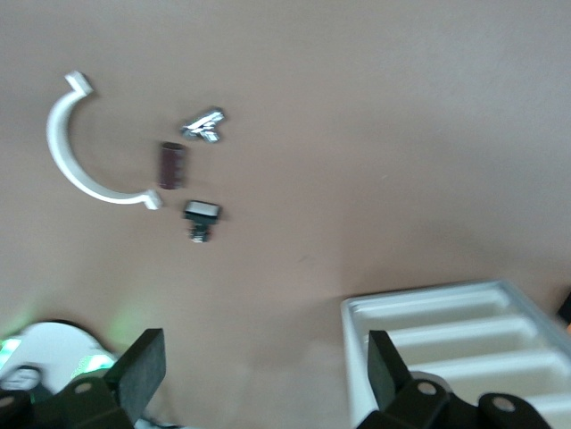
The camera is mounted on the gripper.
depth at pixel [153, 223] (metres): 0.54
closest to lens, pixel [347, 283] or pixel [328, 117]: pixel [328, 117]
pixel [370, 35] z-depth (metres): 0.43
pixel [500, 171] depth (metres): 0.51
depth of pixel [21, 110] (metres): 0.46
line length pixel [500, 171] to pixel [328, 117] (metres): 0.27
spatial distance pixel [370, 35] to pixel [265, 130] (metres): 0.18
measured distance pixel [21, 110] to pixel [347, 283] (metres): 0.55
